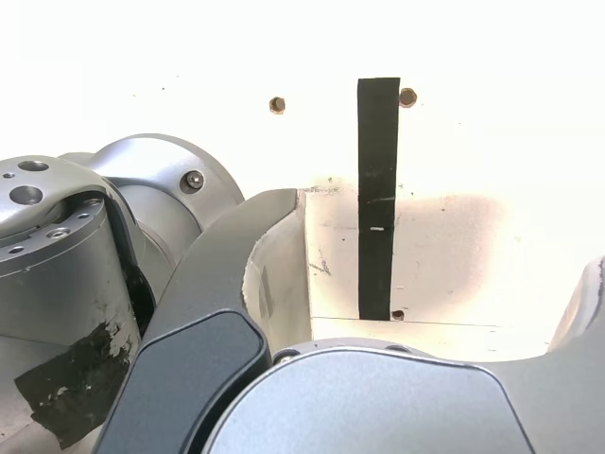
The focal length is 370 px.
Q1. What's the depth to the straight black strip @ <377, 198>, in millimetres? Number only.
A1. 183

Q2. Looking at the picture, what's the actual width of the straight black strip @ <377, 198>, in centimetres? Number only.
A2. 1.8

